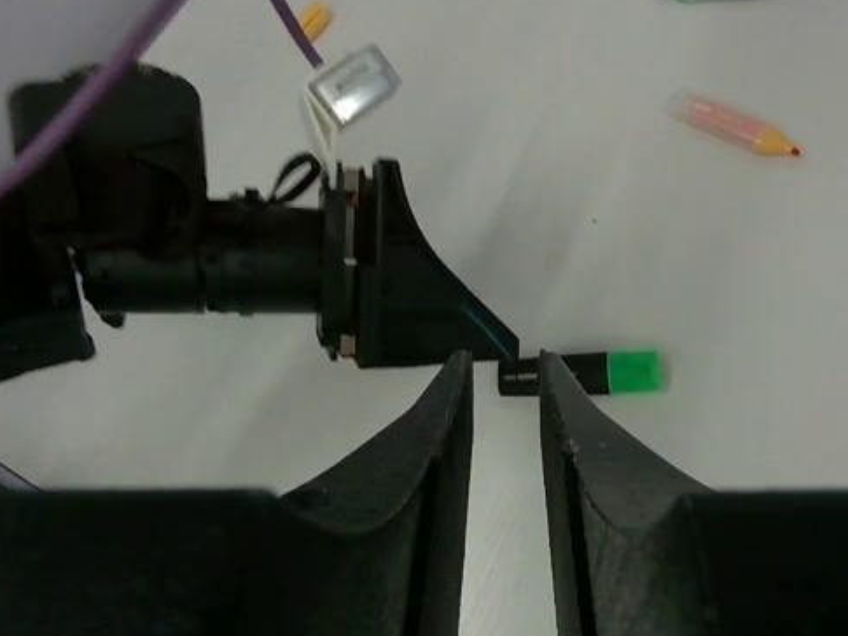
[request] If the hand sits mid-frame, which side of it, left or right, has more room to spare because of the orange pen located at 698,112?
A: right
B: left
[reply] B
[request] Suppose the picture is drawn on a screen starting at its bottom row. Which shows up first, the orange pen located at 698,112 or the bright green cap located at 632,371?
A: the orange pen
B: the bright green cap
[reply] B
